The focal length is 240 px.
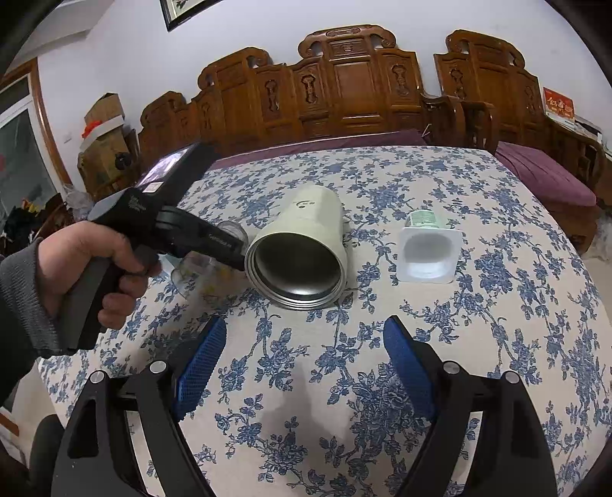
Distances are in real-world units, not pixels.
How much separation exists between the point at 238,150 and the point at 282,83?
505mm

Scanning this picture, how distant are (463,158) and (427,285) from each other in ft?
1.407

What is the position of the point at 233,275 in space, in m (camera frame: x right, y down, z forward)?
(-0.091, 0.023, 0.292)

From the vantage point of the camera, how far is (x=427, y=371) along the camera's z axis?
0.236ft

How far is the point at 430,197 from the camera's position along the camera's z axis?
1.099 ft

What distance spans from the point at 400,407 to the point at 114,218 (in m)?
0.247

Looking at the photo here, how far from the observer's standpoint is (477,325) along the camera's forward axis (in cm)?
16.9

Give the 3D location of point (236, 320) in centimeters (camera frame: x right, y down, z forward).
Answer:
(-7.4, 6.7, 24.1)

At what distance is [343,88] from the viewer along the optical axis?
3.238ft

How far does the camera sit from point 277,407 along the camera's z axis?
163mm

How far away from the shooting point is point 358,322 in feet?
0.688

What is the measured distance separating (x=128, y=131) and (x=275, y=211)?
2.203 m

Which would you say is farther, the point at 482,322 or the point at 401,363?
the point at 482,322

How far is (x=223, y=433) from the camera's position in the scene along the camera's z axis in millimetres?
149

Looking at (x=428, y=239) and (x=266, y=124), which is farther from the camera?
(x=266, y=124)

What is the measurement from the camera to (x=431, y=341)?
0.572 feet

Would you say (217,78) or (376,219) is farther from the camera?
(217,78)
